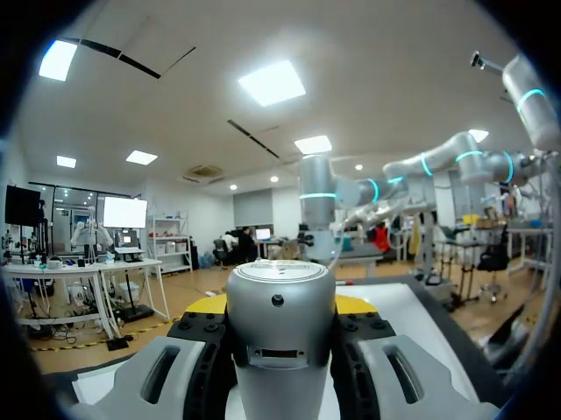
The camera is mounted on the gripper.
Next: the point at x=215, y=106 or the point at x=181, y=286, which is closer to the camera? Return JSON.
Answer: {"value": "point at x=215, y=106"}
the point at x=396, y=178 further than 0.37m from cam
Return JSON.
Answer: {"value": true}
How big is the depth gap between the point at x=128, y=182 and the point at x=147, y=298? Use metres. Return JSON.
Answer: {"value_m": 1.67}
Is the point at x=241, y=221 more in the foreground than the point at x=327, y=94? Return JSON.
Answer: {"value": false}
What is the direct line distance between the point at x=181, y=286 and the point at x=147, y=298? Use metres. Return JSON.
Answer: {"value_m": 0.91}
